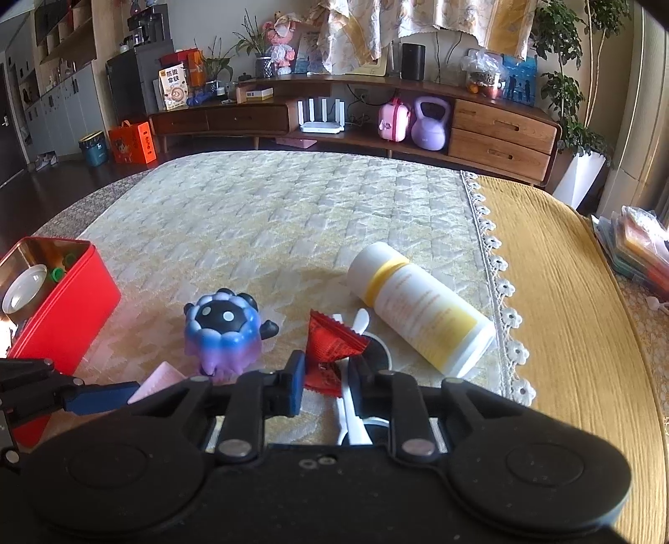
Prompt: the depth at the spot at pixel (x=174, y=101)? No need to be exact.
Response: 67 inches

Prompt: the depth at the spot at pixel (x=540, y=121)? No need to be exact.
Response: 39 inches

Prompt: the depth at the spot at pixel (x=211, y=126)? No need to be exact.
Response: 65 inches

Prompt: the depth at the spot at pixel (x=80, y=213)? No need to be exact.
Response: 16 inches

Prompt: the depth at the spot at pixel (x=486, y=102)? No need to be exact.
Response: 42 inches

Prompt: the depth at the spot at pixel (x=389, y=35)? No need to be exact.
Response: 45 inches

